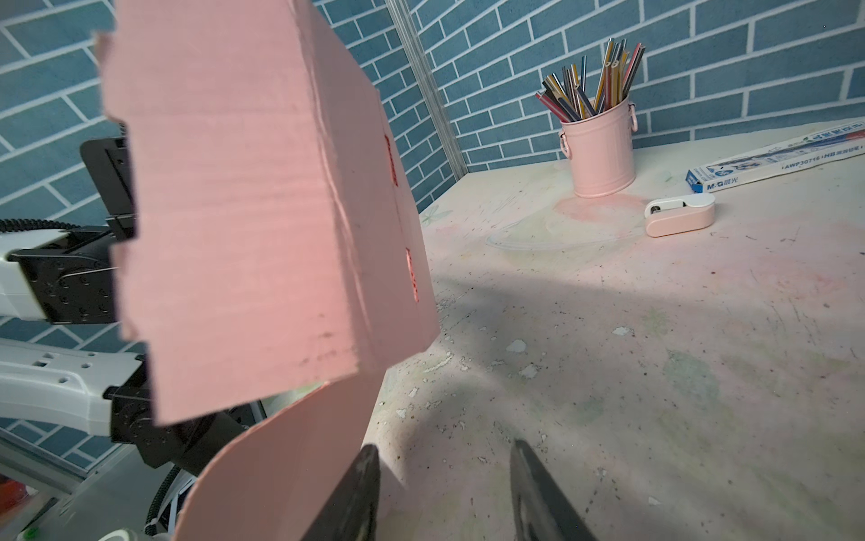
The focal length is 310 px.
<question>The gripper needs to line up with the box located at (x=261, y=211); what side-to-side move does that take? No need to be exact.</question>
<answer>Left by 4 centimeters.</answer>
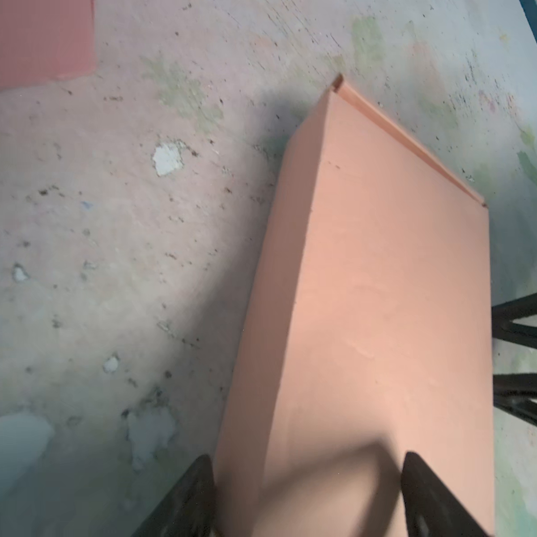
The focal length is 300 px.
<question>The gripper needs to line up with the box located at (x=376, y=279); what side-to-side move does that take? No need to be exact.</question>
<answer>Right by 3 centimeters.</answer>
